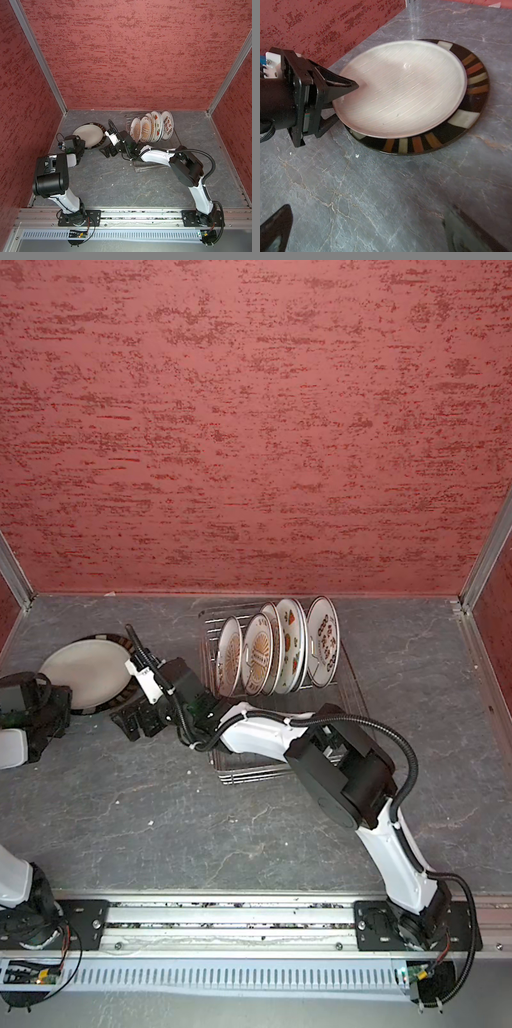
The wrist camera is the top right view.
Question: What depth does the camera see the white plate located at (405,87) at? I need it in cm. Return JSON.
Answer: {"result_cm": 26.3}

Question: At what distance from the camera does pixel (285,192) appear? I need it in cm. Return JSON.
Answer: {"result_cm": 22.8}

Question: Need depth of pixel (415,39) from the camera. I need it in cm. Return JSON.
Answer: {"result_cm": 35.7}

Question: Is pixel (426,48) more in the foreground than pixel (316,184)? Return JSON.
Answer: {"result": false}

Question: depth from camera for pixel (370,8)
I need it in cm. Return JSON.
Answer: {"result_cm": 43.6}

